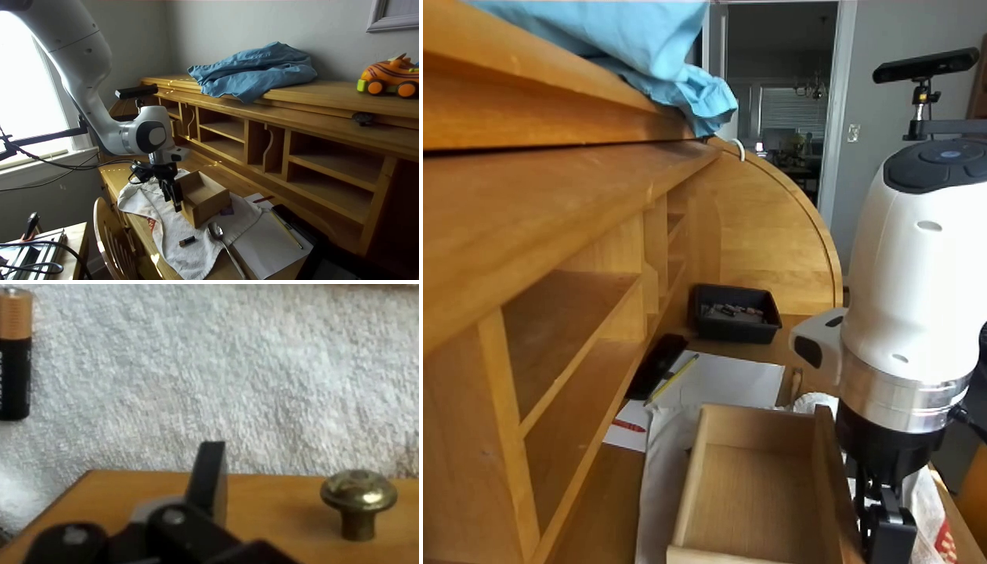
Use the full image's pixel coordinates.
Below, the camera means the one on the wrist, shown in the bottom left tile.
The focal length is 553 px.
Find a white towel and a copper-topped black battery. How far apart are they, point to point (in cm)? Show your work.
White towel: pixel (272, 362), depth: about 19.0 cm
Copper-topped black battery: pixel (9, 369), depth: about 20.0 cm
Difference in the image plane: about 9.5 cm
Depth difference = 20.0 - 19.0 = 1.0 cm
Total distance = sqrt(difference in the image plane^2 + depth difference^2) = sqrt(9.5^2 + 1.0^2) = 9.6 cm
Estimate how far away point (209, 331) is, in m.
0.190
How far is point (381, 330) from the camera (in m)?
0.181
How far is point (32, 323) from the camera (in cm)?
20.3
